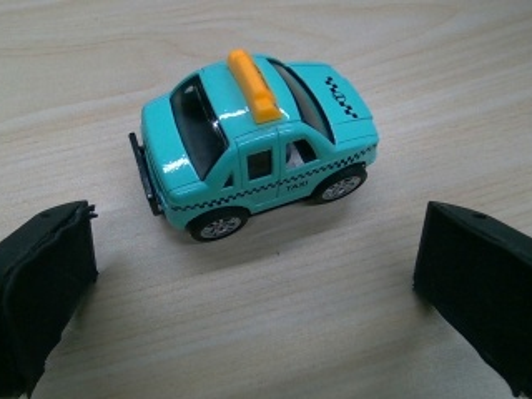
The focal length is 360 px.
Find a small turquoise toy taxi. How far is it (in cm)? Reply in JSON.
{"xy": [258, 142], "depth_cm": 8.3}
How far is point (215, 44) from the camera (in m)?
0.143
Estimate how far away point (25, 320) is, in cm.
6.3
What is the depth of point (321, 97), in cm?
9.9
